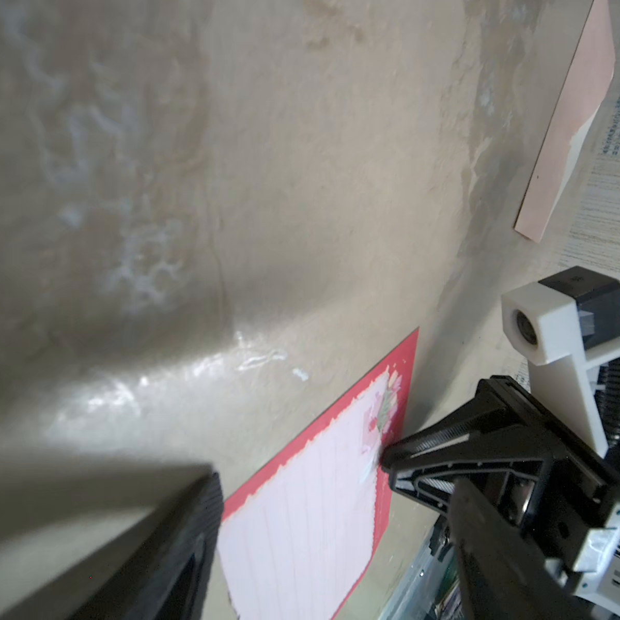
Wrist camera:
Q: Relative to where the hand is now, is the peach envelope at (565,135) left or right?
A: That's right.
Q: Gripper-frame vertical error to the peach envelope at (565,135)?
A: The gripper should go 7.2 cm up.
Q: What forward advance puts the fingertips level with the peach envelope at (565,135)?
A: Around 25.6 cm to go.
